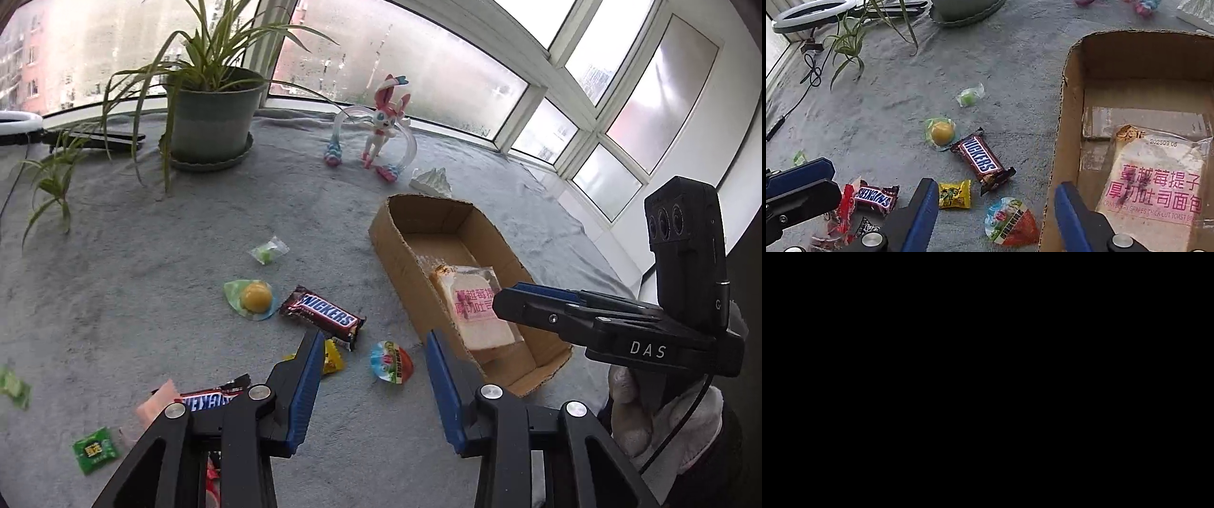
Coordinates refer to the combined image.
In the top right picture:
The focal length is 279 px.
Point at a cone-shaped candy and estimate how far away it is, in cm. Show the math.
Position in the image: (1009, 222)
Opposite edges: (984, 225), (1035, 220)
Span in the image = sqrt((1035 - 984)^2 + (225 - 220)^2) = 51 px
Physical span: about 4.4 cm
Distance = focal length * physical span / span in the image = 279 * 4.4 / 51 = 24.1 cm
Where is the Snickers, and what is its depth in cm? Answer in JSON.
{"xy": [982, 163], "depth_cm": 26.2}
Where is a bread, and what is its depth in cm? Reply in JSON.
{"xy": [1155, 187], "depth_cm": 17.3}
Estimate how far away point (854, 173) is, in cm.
33.4
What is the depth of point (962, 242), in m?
0.240
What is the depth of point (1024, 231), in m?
0.219
